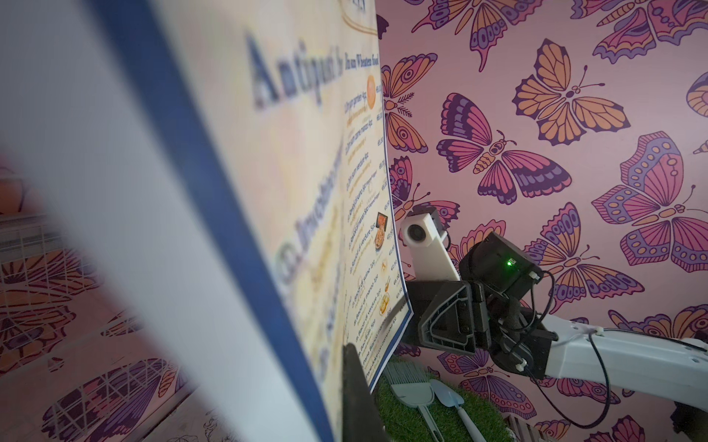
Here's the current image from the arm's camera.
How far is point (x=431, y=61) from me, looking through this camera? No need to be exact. 59 centimeters.
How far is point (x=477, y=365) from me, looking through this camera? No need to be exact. 67 centimeters.
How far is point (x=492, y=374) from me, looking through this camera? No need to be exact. 66 centimeters.
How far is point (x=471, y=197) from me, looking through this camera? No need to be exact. 61 centimeters.
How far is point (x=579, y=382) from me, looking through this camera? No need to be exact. 59 centimeters.
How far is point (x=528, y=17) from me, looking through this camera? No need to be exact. 52 centimeters.
